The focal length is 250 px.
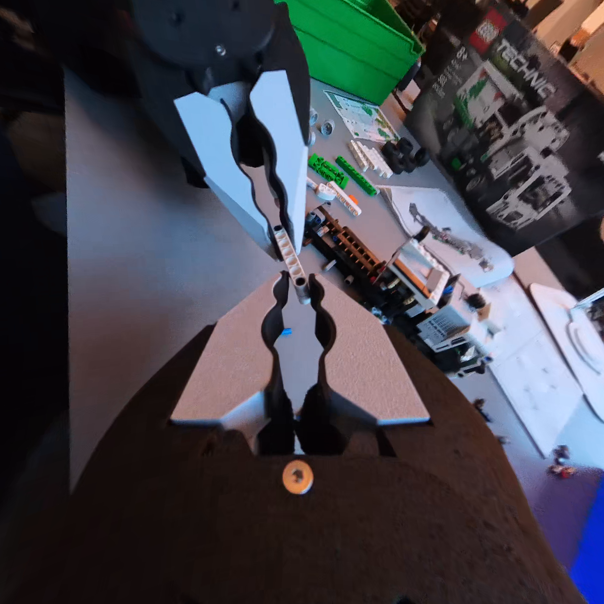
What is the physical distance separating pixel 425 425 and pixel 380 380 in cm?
1.6

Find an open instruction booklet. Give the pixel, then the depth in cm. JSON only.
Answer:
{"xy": [451, 235], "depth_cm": 38.8}

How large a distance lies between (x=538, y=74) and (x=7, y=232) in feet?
2.13

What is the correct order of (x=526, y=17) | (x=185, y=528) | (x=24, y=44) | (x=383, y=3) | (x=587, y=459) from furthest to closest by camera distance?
(x=526, y=17) > (x=383, y=3) > (x=587, y=459) > (x=24, y=44) > (x=185, y=528)

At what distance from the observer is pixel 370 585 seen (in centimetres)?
3.8

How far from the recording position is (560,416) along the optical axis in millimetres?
312

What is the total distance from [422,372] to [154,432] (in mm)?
74

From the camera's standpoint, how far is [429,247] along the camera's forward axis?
1.102ft

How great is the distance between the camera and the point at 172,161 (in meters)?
0.23

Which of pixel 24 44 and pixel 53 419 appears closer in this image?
pixel 53 419

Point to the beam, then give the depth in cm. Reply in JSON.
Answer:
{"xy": [292, 261], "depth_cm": 14.3}

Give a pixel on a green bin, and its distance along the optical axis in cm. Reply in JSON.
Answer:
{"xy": [353, 42], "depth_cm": 40.3}

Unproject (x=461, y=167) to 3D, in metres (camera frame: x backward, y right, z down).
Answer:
(-0.478, 0.302, -0.254)

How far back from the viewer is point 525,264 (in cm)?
48.1

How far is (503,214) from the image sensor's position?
448 mm

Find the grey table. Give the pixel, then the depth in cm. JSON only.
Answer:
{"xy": [147, 261], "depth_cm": 18.2}

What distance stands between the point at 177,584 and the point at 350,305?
0.09 metres

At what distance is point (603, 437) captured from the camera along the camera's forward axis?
33.7cm

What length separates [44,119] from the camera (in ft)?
3.24

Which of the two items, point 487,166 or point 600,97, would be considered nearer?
point 600,97

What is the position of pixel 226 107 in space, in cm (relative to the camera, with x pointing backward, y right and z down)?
(-14.0, -4.2, -10.8)

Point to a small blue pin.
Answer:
[287,332]
